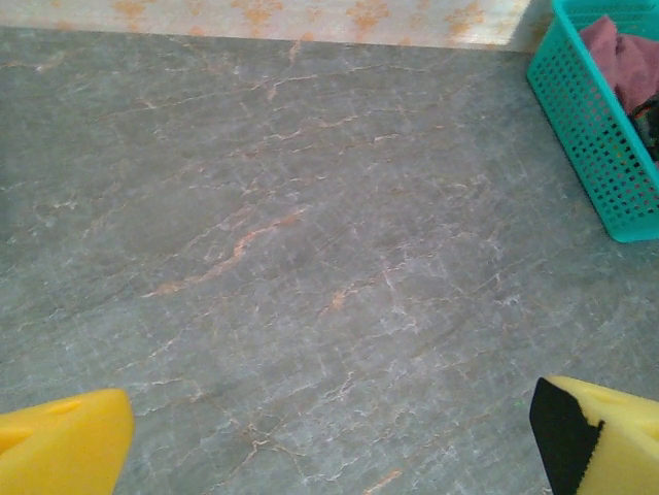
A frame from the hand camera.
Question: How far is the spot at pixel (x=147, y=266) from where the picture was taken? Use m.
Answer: Close to 0.383 m.

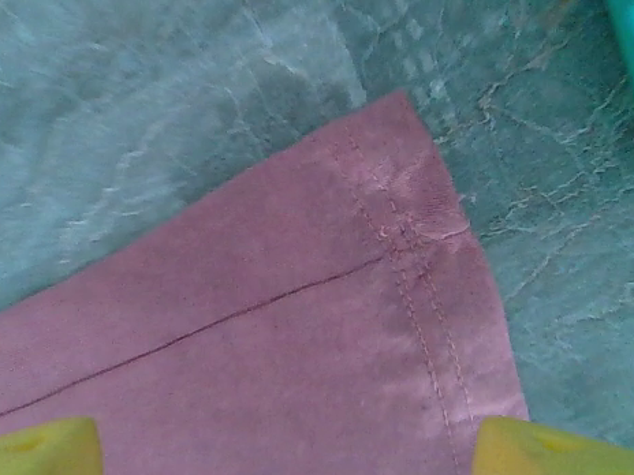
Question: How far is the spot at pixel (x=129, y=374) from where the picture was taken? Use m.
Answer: Close to 0.129 m.

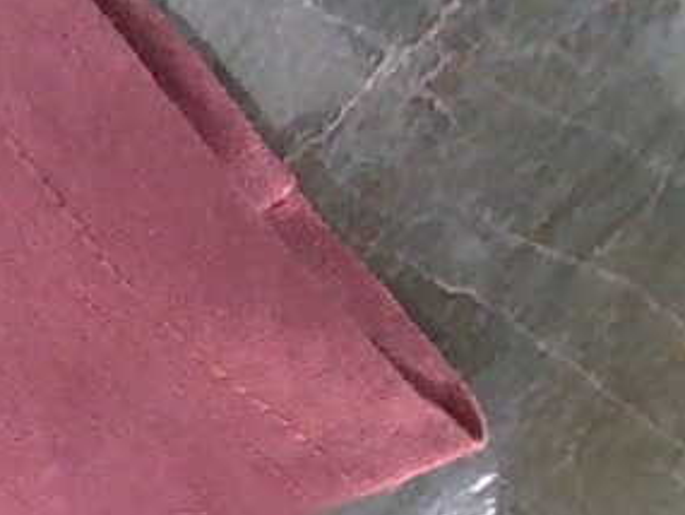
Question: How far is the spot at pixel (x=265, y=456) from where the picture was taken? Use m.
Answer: Close to 0.104 m.

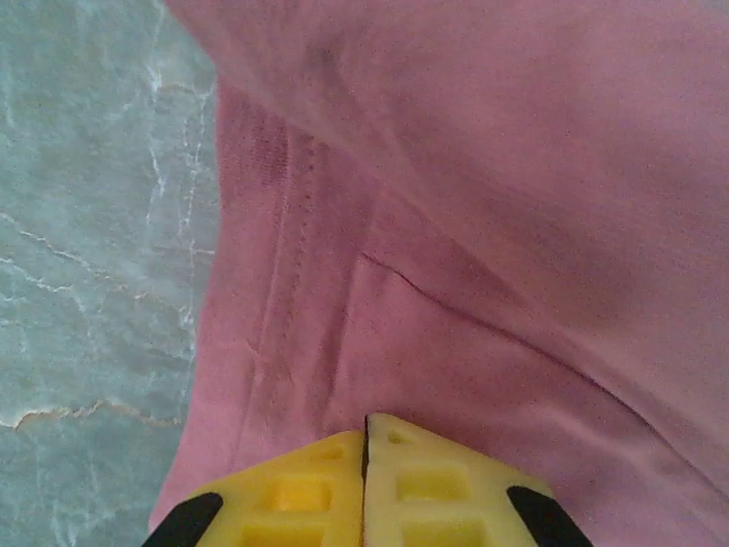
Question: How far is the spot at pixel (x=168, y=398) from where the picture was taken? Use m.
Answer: Close to 0.113 m.

